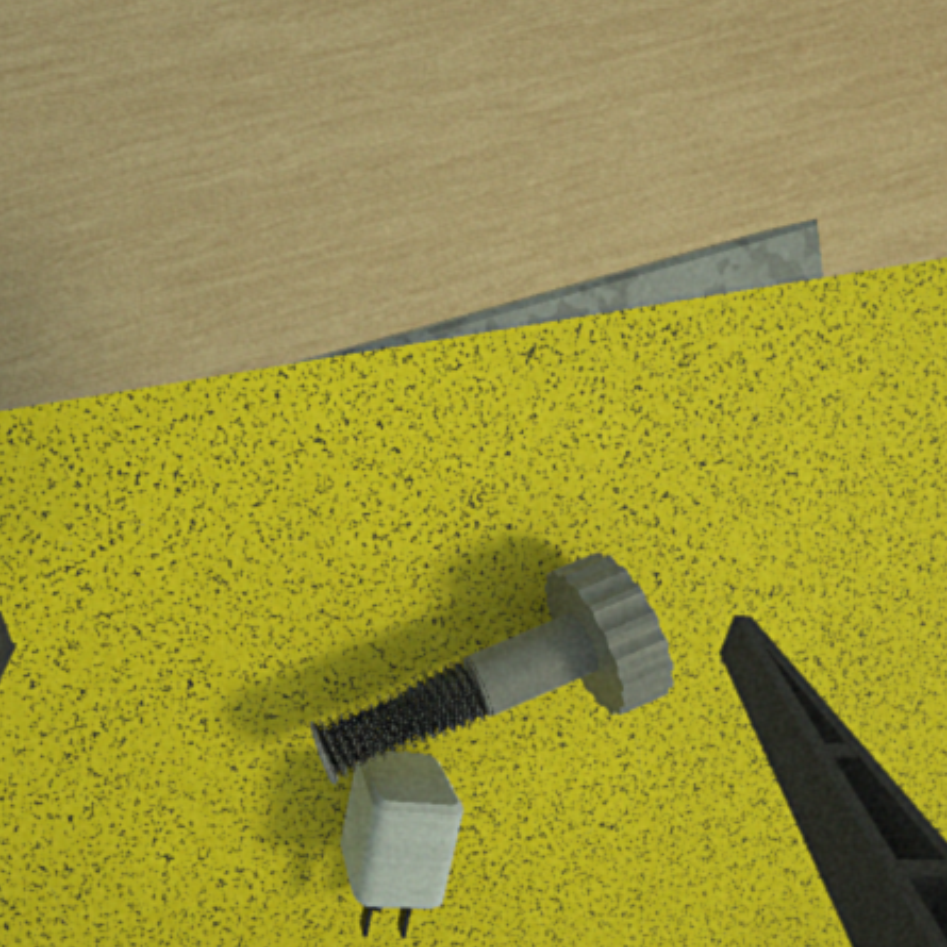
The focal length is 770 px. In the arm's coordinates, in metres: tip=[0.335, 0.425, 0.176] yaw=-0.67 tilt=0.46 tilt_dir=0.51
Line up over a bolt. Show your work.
Bolt: pixel (522, 669)
Spot straight below the gripper: (292, 486)
Gap right in the picture ≈ 0.065 m
Gap up in the picture ≈ -0.051 m
Picture right, in the arm's axes = (cos(yaw), sin(yaw)) = (cos(-0.67), sin(-0.67)) = (0.784, -0.621)
Picture up, in the arm's axes = (-sin(yaw), cos(yaw)) = (0.621, 0.784)
Move = gap right * picture right + gap up * picture up = 0.065 * (0.784, -0.621) + (-0.051) * (0.621, 0.784) = (0.019, -0.080) m
New position = tip + move = (0.335, 0.425) + (0.019, -0.080) = (0.354, 0.345) m
Length of the move = sqrt(0.019^2 + (-0.080)^2) = 0.082 m
Lined up already (within 0.02 m)? 0.082 >= 0.02, so no
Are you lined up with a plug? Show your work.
Plug: pixel (401, 835)
Spot straight below the gripper: (292, 486)
Gap right in the picture ≈ 0.028 m
Gap up in the picture ≈ -0.100 m
Picture right, in the arm's axes = (cos(yaw), sin(yaw)) = (cos(-0.67), sin(-0.67)) = (0.784, -0.621)
Picture up, in the arm's axes = (-sin(yaw), cos(yaw)) = (0.621, 0.784)
Move = gap right * picture right + gap up * picture up = 0.028 * (0.784, -0.621) + (-0.100) * (0.621, 0.784) = (-0.040, -0.096) m
New position = tip + move = (0.335, 0.425) + (-0.040, -0.096) = (0.295, 0.329) m
Length of the move = sqrt((-0.040)^2 + (-0.096)^2) = 0.104 m
Lined up (within 0.02 m)? 0.104 >= 0.02, so no
